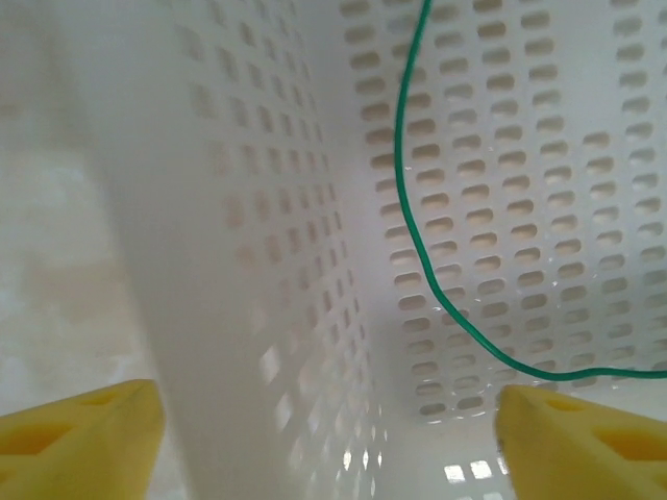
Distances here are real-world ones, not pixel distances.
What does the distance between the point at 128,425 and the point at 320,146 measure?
10.6 centimetres

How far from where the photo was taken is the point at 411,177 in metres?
0.157

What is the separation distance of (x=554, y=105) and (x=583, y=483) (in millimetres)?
133

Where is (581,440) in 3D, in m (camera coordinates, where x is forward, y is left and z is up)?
(0.066, -0.042, -0.031)

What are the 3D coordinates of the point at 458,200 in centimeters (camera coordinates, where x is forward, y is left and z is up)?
(15.7, -5.0, 2.0)

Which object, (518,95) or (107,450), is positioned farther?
(518,95)

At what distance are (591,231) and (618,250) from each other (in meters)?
0.013

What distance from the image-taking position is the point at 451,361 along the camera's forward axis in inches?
6.58

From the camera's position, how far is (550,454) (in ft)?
0.241

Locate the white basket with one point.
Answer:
(208, 260)

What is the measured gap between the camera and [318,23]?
0.488 ft

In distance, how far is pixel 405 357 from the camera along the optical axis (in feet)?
0.550

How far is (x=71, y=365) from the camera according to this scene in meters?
0.180

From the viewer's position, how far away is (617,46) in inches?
5.78

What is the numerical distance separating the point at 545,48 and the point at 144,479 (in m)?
0.182

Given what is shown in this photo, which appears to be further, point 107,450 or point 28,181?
point 28,181

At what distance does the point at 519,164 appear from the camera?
0.506 ft

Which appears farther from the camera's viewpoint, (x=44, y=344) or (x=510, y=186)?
(x=44, y=344)
